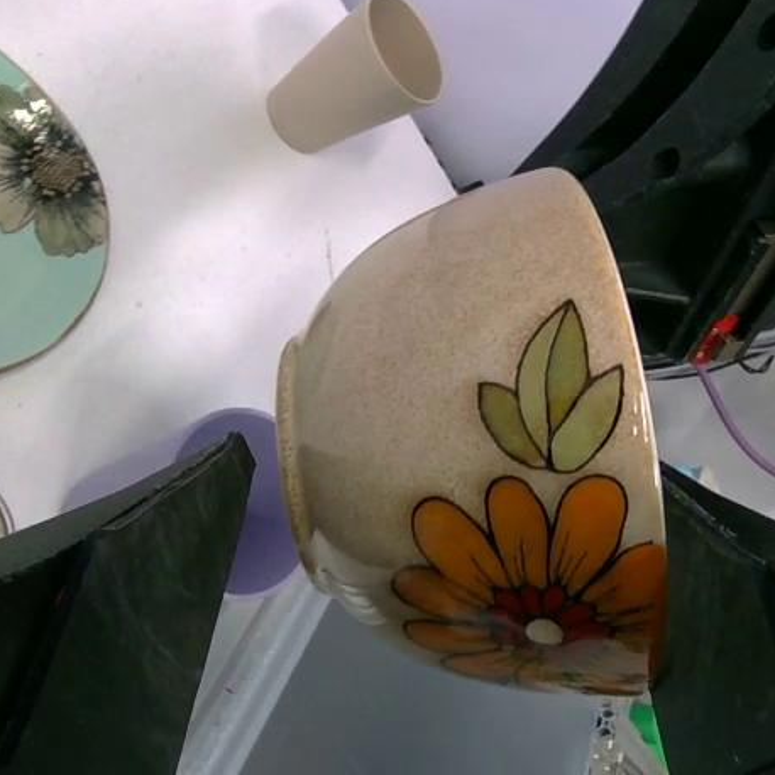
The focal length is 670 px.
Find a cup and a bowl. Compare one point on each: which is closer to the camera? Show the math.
Cup: at (373, 71), depth: about 46.9 cm
Bowl: at (471, 474), depth: about 10.2 cm
Depths: 10.2 < 46.9
Answer: bowl
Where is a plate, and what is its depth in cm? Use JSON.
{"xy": [7, 190], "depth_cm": 36.1}
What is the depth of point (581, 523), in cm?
9.9
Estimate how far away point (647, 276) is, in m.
0.182
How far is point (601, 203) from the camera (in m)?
0.161
